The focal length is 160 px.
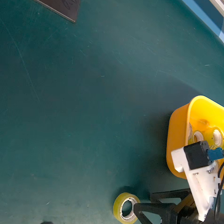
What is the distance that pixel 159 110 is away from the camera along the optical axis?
32.4 centimetres

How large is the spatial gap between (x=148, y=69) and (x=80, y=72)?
14.1 centimetres

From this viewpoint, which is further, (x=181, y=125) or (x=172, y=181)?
(x=172, y=181)

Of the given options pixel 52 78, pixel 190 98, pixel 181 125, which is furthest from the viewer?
pixel 190 98

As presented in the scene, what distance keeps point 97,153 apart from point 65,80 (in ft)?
0.384

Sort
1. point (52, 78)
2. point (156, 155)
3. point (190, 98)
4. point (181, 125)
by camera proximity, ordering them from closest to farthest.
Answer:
point (52, 78), point (181, 125), point (156, 155), point (190, 98)

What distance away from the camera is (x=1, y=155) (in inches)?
8.31

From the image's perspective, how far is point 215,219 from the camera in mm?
169

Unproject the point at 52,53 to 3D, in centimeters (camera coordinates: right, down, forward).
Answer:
(-8.6, -8.0, 26.1)

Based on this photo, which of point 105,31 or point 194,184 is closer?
point 194,184

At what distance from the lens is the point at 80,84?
0.268 metres

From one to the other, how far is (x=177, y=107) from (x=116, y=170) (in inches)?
7.67

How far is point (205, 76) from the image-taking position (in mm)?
409

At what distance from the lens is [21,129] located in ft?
0.738

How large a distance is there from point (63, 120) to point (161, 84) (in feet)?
0.698

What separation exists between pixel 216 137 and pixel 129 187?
23.3 centimetres

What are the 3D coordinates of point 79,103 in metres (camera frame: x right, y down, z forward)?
(-0.049, -0.011, 0.261)

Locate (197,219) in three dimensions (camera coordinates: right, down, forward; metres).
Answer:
(0.110, 0.130, 0.178)

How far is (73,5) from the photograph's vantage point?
28.8 centimetres

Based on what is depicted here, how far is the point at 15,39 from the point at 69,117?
118mm

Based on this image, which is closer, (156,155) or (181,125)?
(181,125)

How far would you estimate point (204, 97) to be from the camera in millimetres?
307

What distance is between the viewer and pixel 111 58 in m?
0.301
